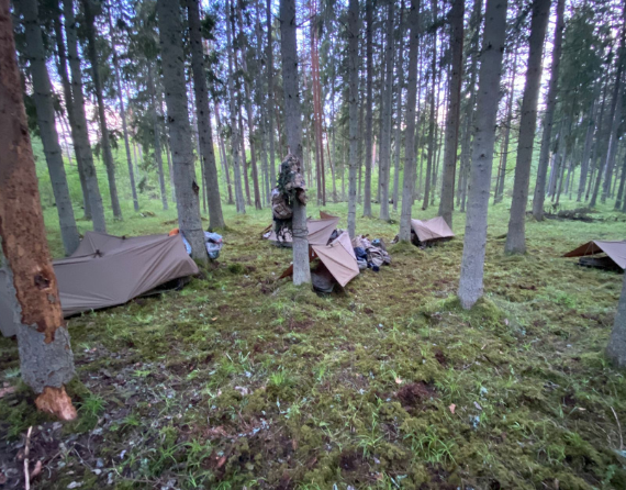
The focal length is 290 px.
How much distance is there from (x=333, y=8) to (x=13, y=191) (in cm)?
1220

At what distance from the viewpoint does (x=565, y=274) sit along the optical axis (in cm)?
583

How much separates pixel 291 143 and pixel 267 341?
3105mm

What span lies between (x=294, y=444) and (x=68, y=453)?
1.63m

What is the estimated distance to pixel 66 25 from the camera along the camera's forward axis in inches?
317

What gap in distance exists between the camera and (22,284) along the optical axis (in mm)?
2271

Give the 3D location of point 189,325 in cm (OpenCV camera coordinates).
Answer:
(-173, 116, 428)

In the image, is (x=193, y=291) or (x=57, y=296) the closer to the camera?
(x=57, y=296)

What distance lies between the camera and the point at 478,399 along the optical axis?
263 cm

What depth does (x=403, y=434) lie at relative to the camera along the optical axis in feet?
7.66

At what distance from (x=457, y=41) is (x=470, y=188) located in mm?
7634

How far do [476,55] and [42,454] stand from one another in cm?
1607

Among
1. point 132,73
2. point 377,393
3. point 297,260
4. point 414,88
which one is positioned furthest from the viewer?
point 132,73

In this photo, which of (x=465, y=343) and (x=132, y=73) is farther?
(x=132, y=73)

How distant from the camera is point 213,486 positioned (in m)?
2.03

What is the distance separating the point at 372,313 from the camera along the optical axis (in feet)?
15.3

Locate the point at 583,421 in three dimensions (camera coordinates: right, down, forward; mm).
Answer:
(2394, 1556, 2295)

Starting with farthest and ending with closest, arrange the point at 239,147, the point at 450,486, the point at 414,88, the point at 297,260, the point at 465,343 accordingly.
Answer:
the point at 239,147 → the point at 414,88 → the point at 297,260 → the point at 465,343 → the point at 450,486

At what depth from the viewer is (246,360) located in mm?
3393

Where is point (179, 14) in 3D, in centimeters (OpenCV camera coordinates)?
(-238, -418, 567)

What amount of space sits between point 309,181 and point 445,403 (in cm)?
2748

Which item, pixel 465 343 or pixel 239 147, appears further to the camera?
pixel 239 147

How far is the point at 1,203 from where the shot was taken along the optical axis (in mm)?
2188
